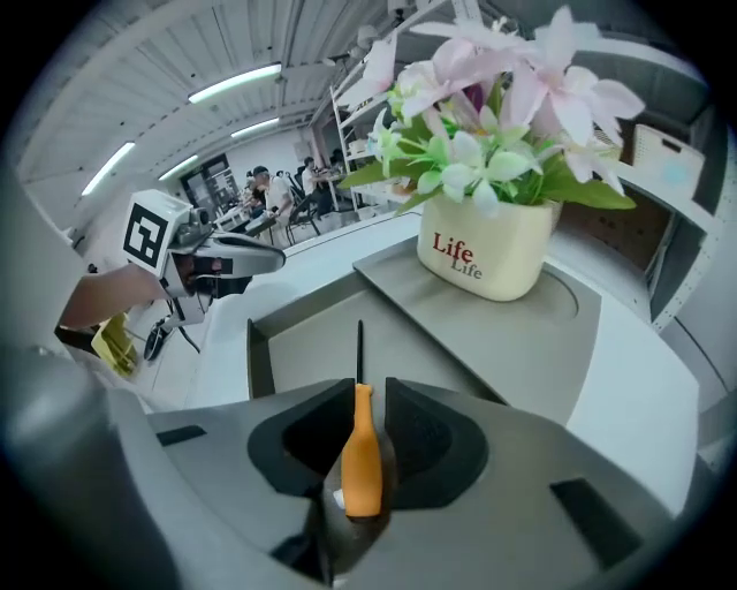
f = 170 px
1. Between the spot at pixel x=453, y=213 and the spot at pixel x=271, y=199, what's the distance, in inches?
roughly 99.5 in
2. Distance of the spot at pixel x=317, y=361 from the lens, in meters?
roughly 0.168 m
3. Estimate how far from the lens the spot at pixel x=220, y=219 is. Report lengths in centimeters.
roughly 250.5 cm
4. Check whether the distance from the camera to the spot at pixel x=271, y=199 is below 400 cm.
yep
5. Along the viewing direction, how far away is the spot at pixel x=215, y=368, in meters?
roughly 0.178 m
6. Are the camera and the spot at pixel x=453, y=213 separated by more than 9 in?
nope
